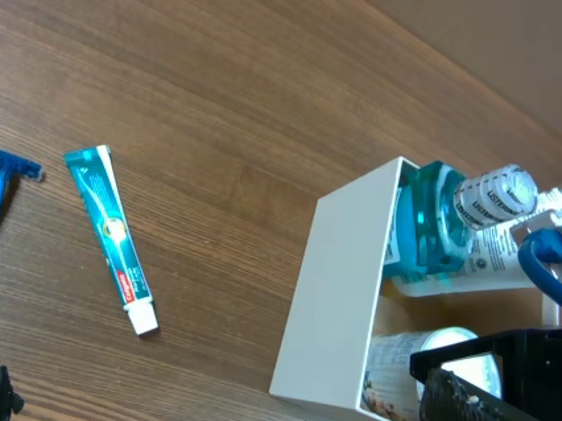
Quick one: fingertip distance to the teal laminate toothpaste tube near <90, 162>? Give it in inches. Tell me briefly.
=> Around 10.1 inches, I'd say.
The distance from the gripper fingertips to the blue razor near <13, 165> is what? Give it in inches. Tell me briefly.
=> It measures 10.1 inches.
